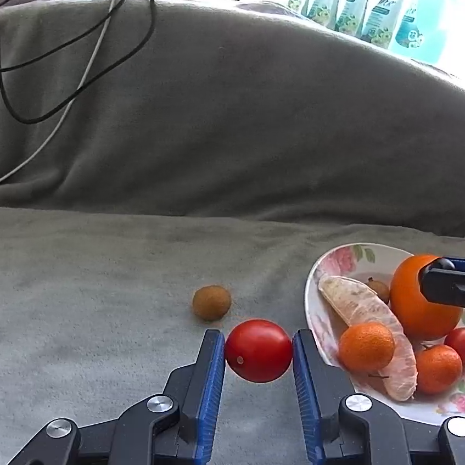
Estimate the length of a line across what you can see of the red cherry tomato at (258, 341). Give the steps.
Actual size ≈ 2.4 cm
Opposite edges: (258, 319), (258, 382)
Size in pixels = 382 - 319 = 63 px
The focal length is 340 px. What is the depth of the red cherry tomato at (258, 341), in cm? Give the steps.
Distance from the camera = focal length · actual size / size in pixels = 340 · 2.4 / 63 = 13.0 cm
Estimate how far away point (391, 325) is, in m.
0.235
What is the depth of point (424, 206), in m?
0.409
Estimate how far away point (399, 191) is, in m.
0.388
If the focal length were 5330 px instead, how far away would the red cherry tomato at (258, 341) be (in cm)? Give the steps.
Distance from the camera = focal length · actual size / size in pixels = 5330 · 2.4 / 63 = 203.0 cm
